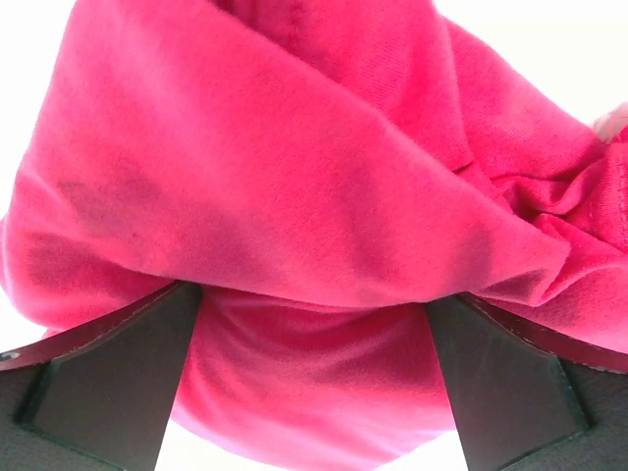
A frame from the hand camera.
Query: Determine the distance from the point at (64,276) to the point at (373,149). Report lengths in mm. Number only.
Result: 103
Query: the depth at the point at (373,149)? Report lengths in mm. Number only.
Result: 95
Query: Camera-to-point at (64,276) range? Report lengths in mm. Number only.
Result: 121
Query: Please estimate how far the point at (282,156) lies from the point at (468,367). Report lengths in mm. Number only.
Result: 79
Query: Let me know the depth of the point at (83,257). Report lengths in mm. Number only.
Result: 119
